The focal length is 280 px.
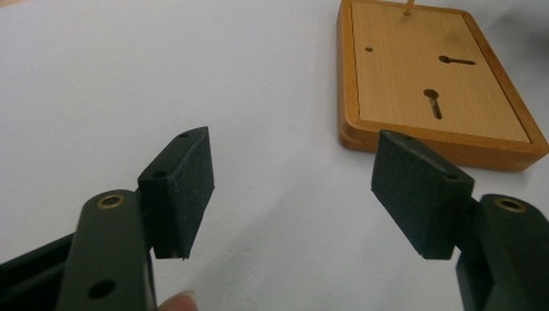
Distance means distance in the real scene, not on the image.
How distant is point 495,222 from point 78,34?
1.010ft

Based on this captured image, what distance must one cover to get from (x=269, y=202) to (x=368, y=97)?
92mm

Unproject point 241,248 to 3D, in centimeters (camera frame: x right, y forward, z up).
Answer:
(-1.7, 14.0, -4.6)

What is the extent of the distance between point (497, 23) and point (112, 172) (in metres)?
0.384

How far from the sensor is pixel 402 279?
136 millimetres

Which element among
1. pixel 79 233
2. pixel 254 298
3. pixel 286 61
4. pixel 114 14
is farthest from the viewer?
pixel 114 14

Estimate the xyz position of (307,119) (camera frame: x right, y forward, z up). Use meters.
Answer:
(0.023, 0.196, 0.025)

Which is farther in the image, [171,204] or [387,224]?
[387,224]

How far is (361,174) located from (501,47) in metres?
0.223

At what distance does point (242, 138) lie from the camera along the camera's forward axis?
18.3 cm

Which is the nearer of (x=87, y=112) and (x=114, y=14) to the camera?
(x=87, y=112)

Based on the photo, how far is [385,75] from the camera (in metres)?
0.195

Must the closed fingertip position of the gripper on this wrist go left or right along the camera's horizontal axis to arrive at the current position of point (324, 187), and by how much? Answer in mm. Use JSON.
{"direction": "right", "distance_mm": 24}

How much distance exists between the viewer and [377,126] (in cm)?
16.6

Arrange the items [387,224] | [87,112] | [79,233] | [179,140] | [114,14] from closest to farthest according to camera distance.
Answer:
[79,233] < [179,140] < [387,224] < [87,112] < [114,14]

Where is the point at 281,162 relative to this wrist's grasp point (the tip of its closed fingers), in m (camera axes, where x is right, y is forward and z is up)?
(0.000, 0.066, -0.009)

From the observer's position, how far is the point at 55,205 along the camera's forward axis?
14.7 centimetres

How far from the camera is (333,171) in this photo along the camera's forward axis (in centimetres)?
17.1

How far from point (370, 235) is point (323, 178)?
4.1cm

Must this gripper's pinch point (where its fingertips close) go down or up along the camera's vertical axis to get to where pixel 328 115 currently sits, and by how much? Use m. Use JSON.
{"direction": "up", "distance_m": 0.024}

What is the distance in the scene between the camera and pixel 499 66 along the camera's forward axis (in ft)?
0.686

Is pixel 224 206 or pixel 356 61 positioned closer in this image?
pixel 224 206

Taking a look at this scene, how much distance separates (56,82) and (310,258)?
0.216 m

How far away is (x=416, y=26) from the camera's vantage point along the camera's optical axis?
0.780 ft

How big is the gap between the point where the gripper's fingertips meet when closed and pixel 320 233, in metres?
0.063

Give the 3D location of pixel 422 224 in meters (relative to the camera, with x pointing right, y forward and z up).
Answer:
(0.041, 0.077, -0.019)

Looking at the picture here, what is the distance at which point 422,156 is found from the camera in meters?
0.076
